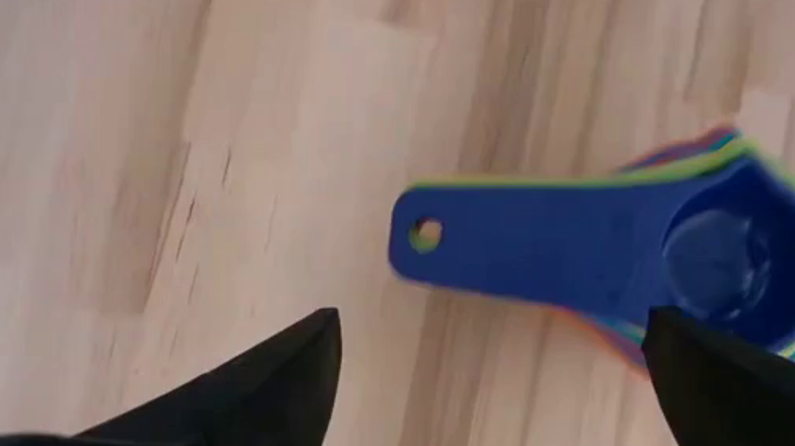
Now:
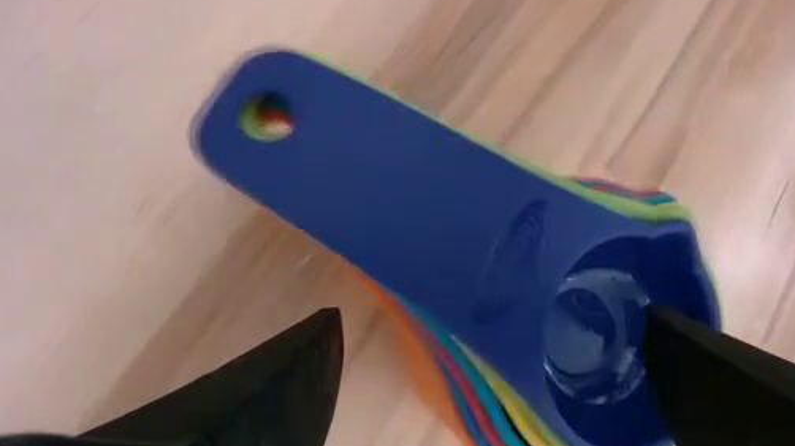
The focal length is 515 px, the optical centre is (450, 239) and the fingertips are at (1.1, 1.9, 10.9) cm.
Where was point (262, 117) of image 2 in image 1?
[422, 236]
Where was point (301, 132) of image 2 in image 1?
[449, 233]
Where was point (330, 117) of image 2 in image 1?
[462, 216]
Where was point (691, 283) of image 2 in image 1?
[775, 200]
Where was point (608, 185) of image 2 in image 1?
[674, 150]
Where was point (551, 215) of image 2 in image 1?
[632, 208]
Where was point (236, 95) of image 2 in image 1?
[401, 228]
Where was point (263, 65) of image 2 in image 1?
[408, 202]
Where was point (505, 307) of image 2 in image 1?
[626, 282]
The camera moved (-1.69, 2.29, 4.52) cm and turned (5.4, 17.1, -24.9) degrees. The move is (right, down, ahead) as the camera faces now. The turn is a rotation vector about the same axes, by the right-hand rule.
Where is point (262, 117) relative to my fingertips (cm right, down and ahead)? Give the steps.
In image 1: (422, 236)
Lens distortion: small
With the camera's turn undone = (422, 236) rotated by (-5.4, -17.1, 24.9) degrees = (259, 238)
Disparity in y = 238 - 117 = 121 px
Pixels from centre = 238 - 239 = -1 px
Depth = (focal length * move down - pixels from centre * move ahead) / disparity = (515 * 2.29 - (-1) * 4.52) / 121 = (1179.35 - (-4.52)) / 121 = 1183.87 / 121 = 9.8 cm
Right of the camera = (x - centre x) * depth / focal length = (262 - 450) * 9.8 / 515 = -3.6 cm
Down from the camera = (y - centre y) * depth / focal length = (117 - 239) * 9.8 / 515 = -2.3 cm
From the fingertips = (right, down, depth) - fingertips = (-3.6, -2.3, 9.8) - (1.1, 1.9, 10.9) = (-4.7, -4.2, -1.1) cm
Would the fingertips close on that exact spot? no
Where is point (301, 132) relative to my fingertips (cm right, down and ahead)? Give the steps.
In image 1: (449, 233)
Lens distortion: small
With the camera's turn undone = (449, 233) rotated by (-5.4, -17.1, 24.9) degrees = (287, 247)
Disparity in y = 247 - 132 = 115 px
Pixels from centre = 247 - 239 = 8 px
Depth = (focal length * move down - pixels from centre * move ahead) / disparity = (515 * 2.29 - 8 * 4.52) / 115 = (1179.35 - 36.16) / 115 = 1143.19 / 115 = 9.9 cm
Right of the camera = (x - centre x) * depth / focal length = (301 - 450) * 9.9 / 515 = -2.9 cm
Down from the camera = (y - centre y) * depth / focal length = (132 - 239) * 9.9 / 515 = -2.1 cm
From the fingertips = (right, down, depth) - fingertips = (-2.9, -2.1, 9.9) - (1.1, 1.9, 10.9) = (-4.0, -4.0, -1.0) cm
Would the fingertips close on that exact spot? no
